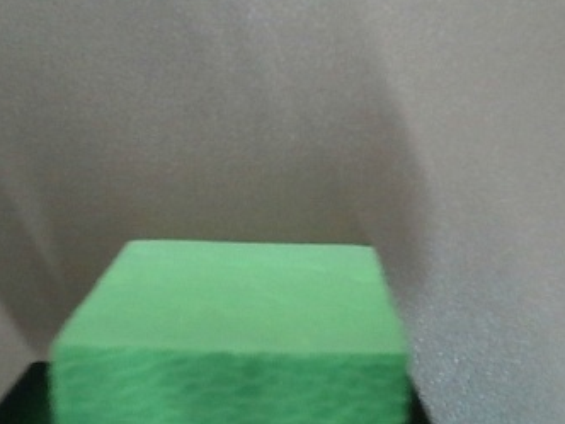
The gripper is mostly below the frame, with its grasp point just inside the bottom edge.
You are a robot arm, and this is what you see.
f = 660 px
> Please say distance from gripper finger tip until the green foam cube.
Something like 6.3 centimetres.
